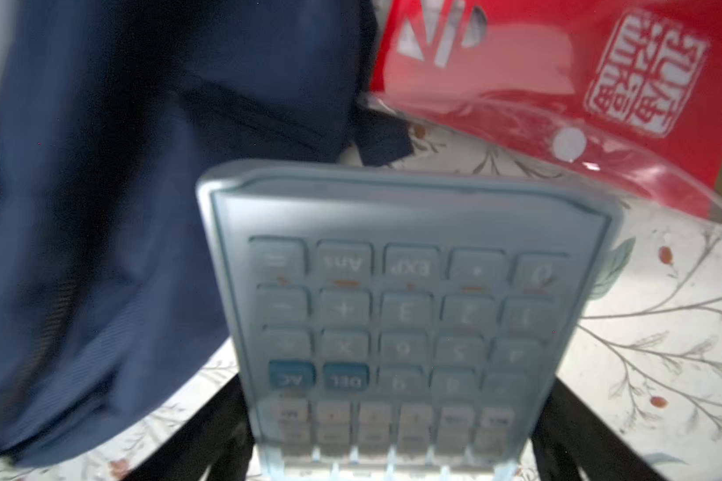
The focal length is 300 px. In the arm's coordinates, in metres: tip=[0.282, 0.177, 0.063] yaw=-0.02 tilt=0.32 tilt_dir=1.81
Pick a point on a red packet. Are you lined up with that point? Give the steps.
Red packet: at (623, 67)
Where the gripper would land: (393, 382)
Gap right in the image ≈ 0.085 m
Gap up in the image ≈ 0.100 m
Image right, in the arm's axes = (cos(yaw), sin(yaw)) = (cos(-0.02), sin(-0.02)) = (1.000, -0.020)
Image up, in the arm's axes = (-sin(yaw), cos(yaw)) = (0.020, 1.000)
Move = gap right * image right + gap up * image up = 0.085 * (1.000, -0.020) + 0.100 * (0.020, 1.000) = (0.087, 0.098) m
New position = tip + move = (0.282, 0.177) + (0.087, 0.098) = (0.369, 0.275) m
Distance to move = sqrt(0.087^2 + 0.098^2) = 0.131 m
Lined up (within 0.02 m)? 0.131 >= 0.02, so no
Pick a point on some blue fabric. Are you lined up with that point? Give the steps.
Blue fabric: at (177, 65)
Where the gripper would land: (393, 382)
Gap right in the image ≈ -0.071 m
Gap up in the image ≈ 0.094 m
Image right, in the arm's axes = (cos(yaw), sin(yaw)) = (cos(-0.02), sin(-0.02)) = (1.000, -0.020)
Image up, in the arm's axes = (-sin(yaw), cos(yaw)) = (0.020, 1.000)
Move = gap right * image right + gap up * image up = -0.071 * (1.000, -0.020) + 0.094 * (0.020, 1.000) = (-0.069, 0.095) m
New position = tip + move = (0.282, 0.177) + (-0.069, 0.095) = (0.213, 0.272) m
Distance to move = sqrt((-0.069)^2 + 0.095^2) = 0.117 m
Lined up (within 0.02 m)? 0.117 >= 0.02, so no
